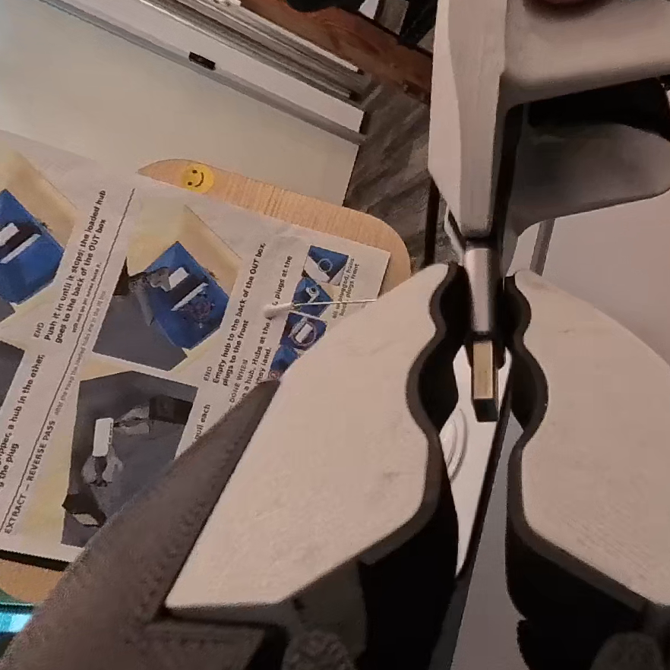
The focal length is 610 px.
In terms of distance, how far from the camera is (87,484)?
0.499 meters

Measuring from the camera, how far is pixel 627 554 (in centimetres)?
6.3

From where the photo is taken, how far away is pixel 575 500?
0.070 m

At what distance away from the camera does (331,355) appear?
0.103m

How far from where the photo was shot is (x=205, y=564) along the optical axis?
75 millimetres

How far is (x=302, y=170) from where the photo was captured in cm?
437.6

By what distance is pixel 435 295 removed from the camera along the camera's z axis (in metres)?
0.113
